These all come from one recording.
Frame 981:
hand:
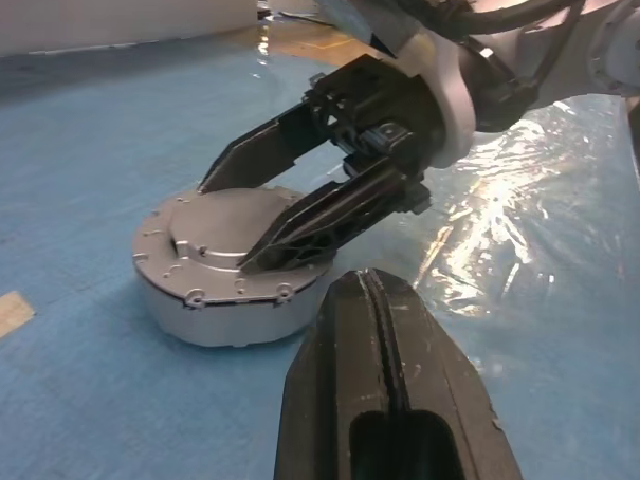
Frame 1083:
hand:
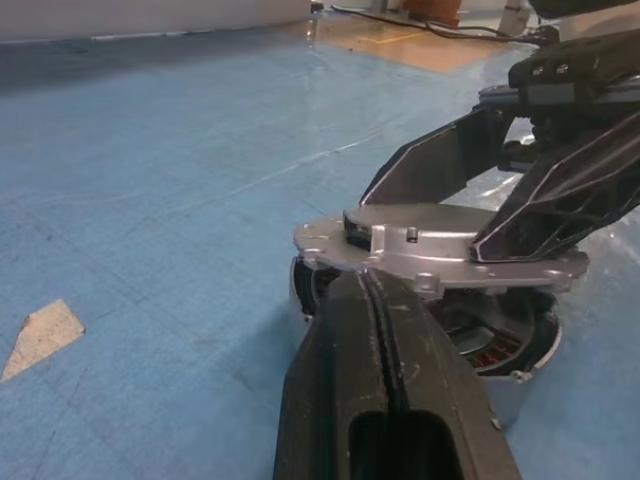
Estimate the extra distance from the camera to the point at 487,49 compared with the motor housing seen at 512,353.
Looks like 628 mm.

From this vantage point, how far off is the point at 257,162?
It's 278 mm away.

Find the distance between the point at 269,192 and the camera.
It's 247 mm away.

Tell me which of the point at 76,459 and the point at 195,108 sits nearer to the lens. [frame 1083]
The point at 76,459 is nearer the lens.

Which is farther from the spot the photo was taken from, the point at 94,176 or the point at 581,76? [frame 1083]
I think the point at 94,176.

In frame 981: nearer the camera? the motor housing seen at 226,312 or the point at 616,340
The motor housing seen at 226,312 is closer.

